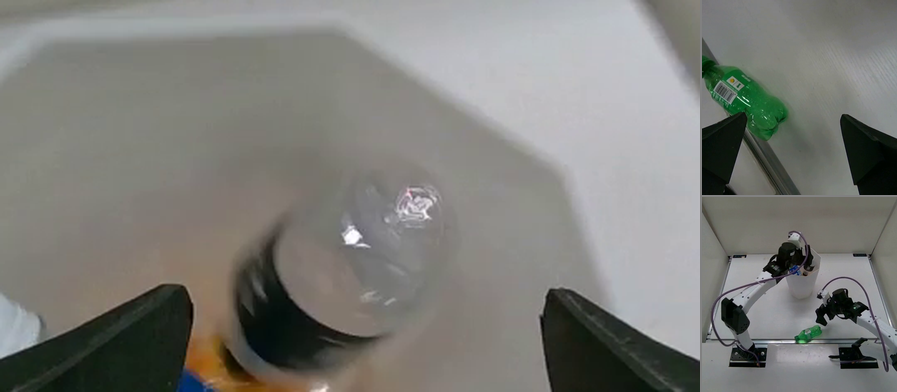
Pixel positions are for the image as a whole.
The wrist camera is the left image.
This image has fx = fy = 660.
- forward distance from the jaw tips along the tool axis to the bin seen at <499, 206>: 26.5 cm
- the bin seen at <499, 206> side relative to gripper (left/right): right
